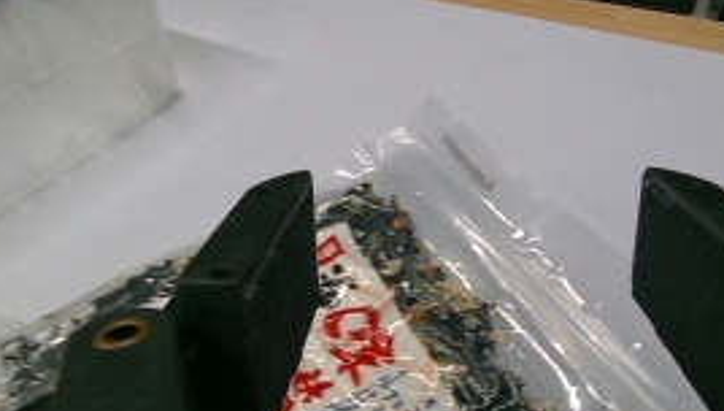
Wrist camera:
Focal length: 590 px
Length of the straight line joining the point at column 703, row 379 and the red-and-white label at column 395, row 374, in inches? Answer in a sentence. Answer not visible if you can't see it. It's about 5.0 inches.
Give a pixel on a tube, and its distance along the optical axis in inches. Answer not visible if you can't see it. not visible
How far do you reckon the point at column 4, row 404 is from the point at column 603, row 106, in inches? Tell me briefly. Approximately 11.7 inches.
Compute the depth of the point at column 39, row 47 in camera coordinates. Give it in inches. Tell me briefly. Approximately 17.1 inches.
